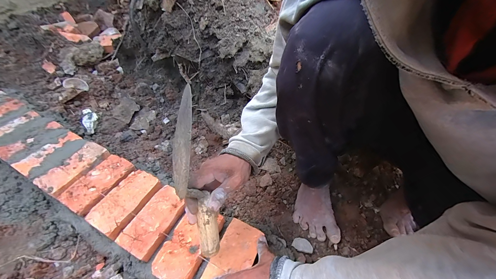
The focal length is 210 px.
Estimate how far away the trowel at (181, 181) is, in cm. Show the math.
Opposite edges: (181, 96), (215, 255)
Real span ≈ 24.0 cm
Span in pixels = √((215 − 181)² + (255 − 96)²) = 163 px
Distance from the camera = focal length × real span ÷ span in pixels = 210 × 24.0 ÷ 163 = 30.9 cm
